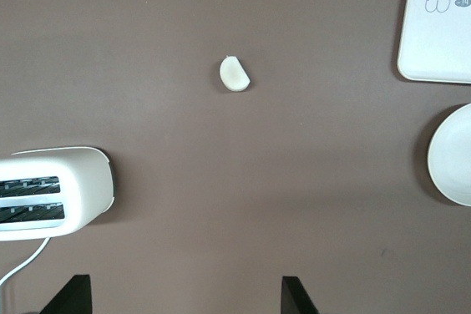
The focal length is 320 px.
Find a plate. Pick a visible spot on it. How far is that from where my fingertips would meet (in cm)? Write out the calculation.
Where the fingertips would meet: pixel (186, 295), depth ≈ 16.4 cm
Plate: pixel (449, 150), depth ≈ 61.1 cm
Forward = object depth - fingertip depth = 61.1 - 16.4 = 44.7 cm
Right of the fingertips ≈ 47.4 cm
Down from the fingertips ≈ -10.5 cm
Straight-line distance = √(forward² + right² + down²) = √(44.7² + 47.4² + (-10.5)²) = 66.0 cm
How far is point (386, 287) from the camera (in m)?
0.665
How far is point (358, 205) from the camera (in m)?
0.640
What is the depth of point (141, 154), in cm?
63.8
